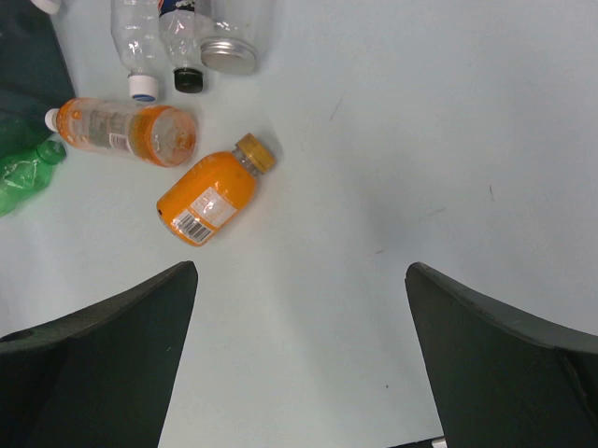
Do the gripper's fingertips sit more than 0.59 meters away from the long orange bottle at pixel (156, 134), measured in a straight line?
no
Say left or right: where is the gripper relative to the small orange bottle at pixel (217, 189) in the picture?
right
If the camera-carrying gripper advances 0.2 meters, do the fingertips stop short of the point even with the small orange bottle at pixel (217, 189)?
no
